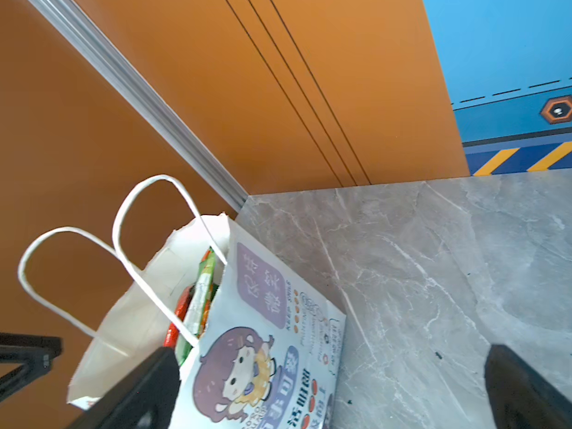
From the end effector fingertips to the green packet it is 25.2 cm.
